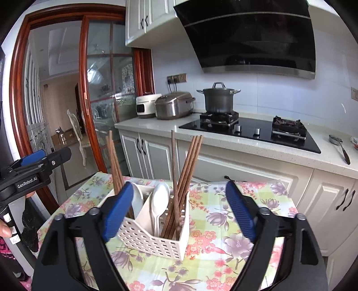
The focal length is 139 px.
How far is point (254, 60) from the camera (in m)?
0.71
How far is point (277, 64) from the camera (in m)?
0.62
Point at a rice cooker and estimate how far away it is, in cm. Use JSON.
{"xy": [173, 105], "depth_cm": 104.6}
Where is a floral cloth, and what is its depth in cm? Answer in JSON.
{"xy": [224, 250], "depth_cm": 23.5}
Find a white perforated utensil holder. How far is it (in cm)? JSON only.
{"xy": [154, 239], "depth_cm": 19.6}
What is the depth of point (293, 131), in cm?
55.3
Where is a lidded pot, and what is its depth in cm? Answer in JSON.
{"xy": [218, 98], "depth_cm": 77.7}
